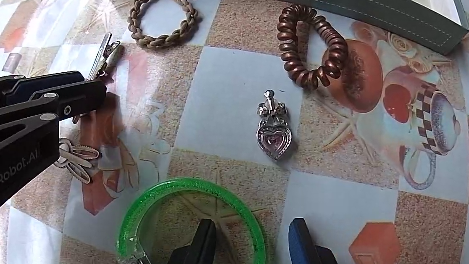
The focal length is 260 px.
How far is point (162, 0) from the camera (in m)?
0.16
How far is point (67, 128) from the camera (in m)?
0.14
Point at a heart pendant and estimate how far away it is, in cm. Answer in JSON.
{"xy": [275, 138], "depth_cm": 13.2}
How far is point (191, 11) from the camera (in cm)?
14.5
